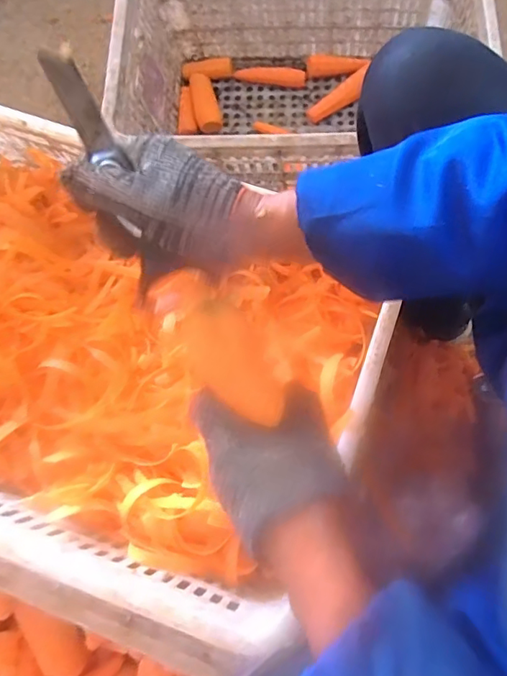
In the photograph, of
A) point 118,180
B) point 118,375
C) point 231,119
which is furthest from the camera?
point 231,119

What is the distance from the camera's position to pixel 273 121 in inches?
37.22

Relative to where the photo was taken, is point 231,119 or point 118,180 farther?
point 231,119

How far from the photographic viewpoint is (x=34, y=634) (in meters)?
0.71

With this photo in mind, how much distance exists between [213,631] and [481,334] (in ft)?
1.15

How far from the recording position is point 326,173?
36.0 centimetres

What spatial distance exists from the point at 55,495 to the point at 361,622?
0.42m

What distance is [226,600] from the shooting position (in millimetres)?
590

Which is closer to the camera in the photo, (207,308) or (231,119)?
(207,308)

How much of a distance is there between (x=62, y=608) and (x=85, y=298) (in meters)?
0.35

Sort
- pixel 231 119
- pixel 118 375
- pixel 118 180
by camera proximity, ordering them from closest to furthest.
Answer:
pixel 118 180 < pixel 118 375 < pixel 231 119

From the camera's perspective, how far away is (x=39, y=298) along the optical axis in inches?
28.26

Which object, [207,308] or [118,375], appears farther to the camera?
[118,375]

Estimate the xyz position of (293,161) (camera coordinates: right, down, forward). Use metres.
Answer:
(0.060, -0.251, 0.700)

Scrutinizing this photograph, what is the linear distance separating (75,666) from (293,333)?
0.46 m

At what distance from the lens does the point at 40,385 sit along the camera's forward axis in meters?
0.70

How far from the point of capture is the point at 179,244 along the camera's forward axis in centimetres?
37.2

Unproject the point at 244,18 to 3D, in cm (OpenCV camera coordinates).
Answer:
(-1.2, -57.5, 87.3)

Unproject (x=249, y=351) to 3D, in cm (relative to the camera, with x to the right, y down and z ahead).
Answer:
(0.2, 0.4, 38.5)

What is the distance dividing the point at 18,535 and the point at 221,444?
0.33 metres

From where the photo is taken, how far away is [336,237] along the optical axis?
351mm

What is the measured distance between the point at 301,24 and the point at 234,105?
192 millimetres

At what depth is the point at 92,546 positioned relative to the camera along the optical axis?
24.52 inches
